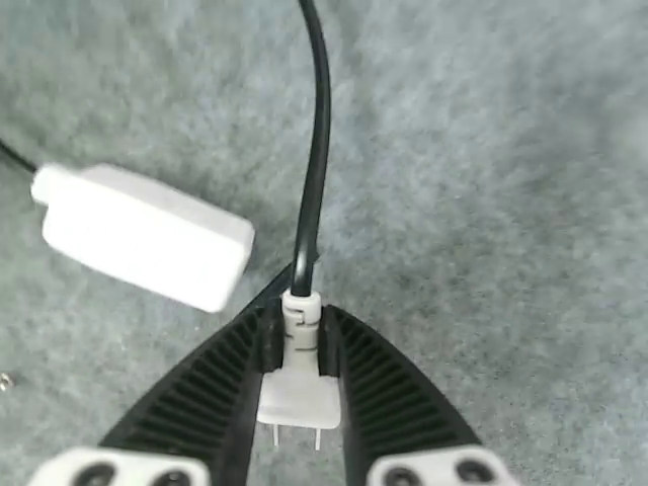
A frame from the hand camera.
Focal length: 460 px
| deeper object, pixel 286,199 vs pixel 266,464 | pixel 266,464 |
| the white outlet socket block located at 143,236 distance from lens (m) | 0.13 |
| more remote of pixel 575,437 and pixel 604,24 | pixel 575,437 |
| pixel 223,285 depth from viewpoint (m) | 0.14 |
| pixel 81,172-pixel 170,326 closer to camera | pixel 81,172 |
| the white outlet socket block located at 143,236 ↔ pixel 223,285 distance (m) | 0.03 |
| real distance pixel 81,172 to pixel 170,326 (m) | 0.06 |
